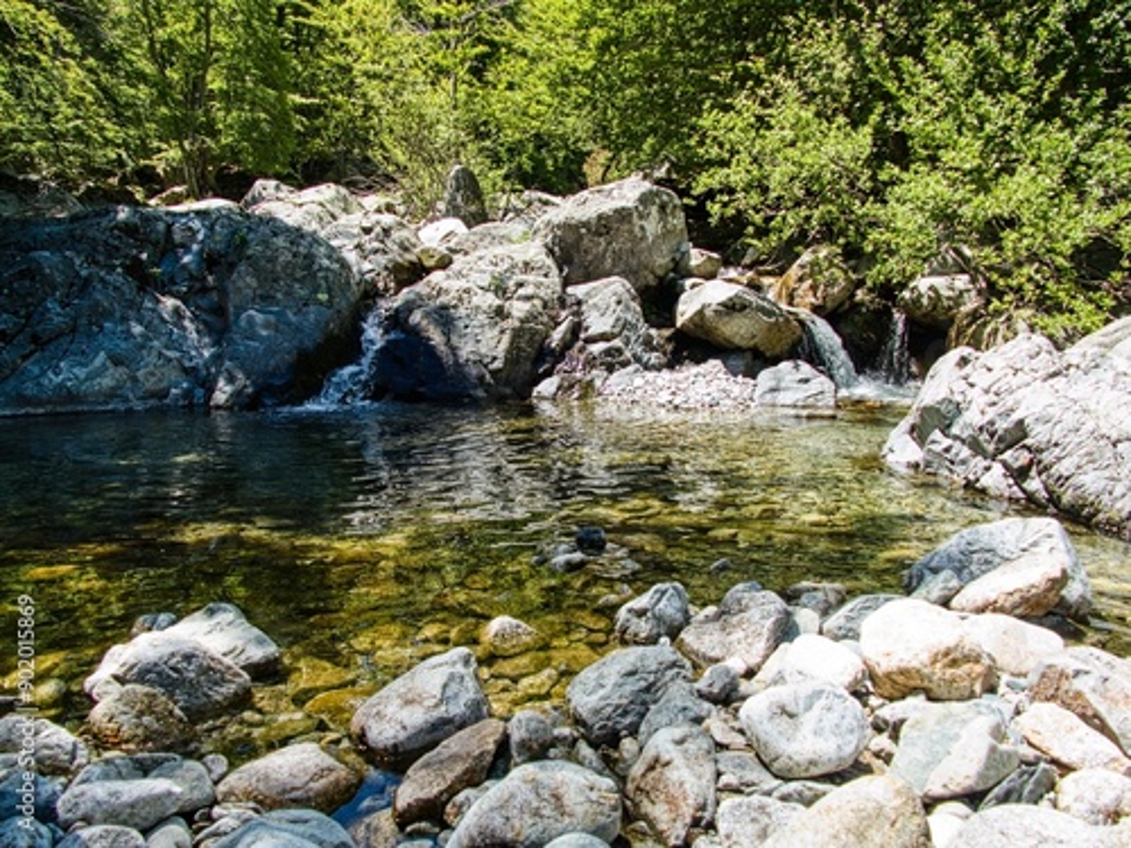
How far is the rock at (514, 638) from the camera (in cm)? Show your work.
Opposite edges: (479, 639), (542, 639)
Real size ~ 36.4 cm
Apparent size = 542 - 479 = 63 px
Focal length ~ 770 px
Depth = focal length * real size / apparent size = 770 * 36.4 / 63 = 444.9 cm
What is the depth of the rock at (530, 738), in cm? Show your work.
Opposite edges: (528, 709), (528, 762)
Real size ~ 22.9 cm
Apparent size = 762 - 709 = 53 px
Depth = focal length * real size / apparent size = 770 * 22.9 / 53 = 332.7 cm
